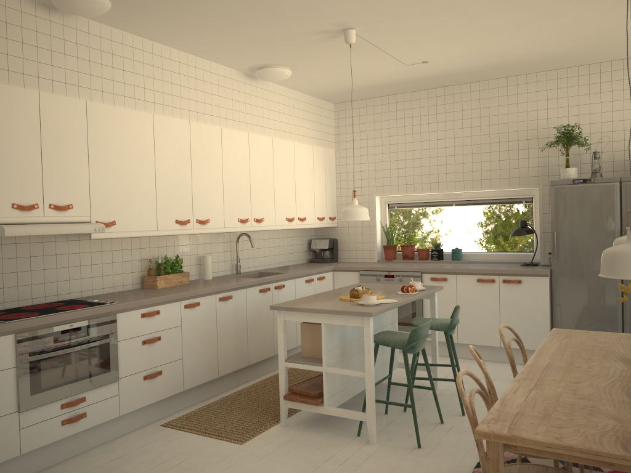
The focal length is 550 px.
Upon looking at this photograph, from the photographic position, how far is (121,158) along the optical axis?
158 inches

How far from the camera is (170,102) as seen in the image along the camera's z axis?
4.45 metres

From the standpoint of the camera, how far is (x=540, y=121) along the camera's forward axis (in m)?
5.58

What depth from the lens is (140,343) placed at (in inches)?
152

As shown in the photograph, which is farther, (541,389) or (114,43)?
(114,43)

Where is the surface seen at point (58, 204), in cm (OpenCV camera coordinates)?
(-168, -19, 357)

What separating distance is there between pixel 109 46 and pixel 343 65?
6.96 ft

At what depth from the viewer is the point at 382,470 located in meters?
3.15

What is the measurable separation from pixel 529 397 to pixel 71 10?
11.0 ft

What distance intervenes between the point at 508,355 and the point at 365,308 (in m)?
0.98

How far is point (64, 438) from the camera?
3400mm

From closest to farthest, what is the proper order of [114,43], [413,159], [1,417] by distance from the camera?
[1,417] < [114,43] < [413,159]

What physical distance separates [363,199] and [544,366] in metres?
4.30

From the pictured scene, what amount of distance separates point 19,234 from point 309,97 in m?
3.87

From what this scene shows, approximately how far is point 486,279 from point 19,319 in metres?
4.05

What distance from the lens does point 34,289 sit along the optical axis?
3.77 meters

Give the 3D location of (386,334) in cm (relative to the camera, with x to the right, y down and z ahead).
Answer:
(49, 70, 376)

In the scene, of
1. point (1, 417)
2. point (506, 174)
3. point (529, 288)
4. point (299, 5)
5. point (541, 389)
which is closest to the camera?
point (541, 389)

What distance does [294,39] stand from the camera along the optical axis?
4.35 m

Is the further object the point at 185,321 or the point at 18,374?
the point at 185,321

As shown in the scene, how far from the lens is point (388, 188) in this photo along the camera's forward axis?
6.47 meters

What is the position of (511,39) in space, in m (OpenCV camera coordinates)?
(1.62, -1.59, 4.52)

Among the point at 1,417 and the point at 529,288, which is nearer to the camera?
the point at 1,417
